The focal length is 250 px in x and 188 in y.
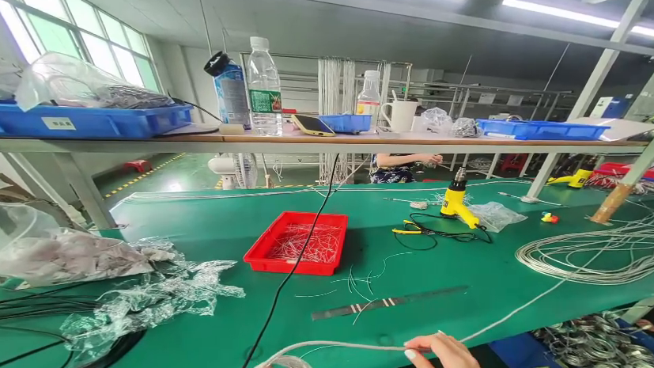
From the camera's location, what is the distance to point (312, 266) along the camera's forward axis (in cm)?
63.4

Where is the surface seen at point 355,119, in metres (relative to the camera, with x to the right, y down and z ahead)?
(0.078, -0.215, 0.696)

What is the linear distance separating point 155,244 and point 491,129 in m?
1.256

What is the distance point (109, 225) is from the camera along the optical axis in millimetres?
920

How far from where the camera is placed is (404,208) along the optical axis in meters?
1.156

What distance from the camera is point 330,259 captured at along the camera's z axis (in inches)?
28.32

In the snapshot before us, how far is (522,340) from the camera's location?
0.874m

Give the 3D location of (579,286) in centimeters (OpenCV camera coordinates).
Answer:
(66.7, 35.3, 56.1)

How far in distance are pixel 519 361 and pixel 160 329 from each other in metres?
1.358

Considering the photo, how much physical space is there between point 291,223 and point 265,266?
0.321 meters

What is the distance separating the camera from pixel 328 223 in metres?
0.968

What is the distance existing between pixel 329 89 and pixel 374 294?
7.816ft

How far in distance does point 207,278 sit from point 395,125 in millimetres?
815

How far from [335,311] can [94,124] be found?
2.056 feet

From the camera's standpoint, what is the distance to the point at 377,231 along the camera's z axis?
0.913m

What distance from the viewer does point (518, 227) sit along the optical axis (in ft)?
3.194

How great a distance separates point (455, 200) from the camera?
1.048 metres

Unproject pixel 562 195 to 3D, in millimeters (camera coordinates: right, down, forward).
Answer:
(1619, 93, 1604)
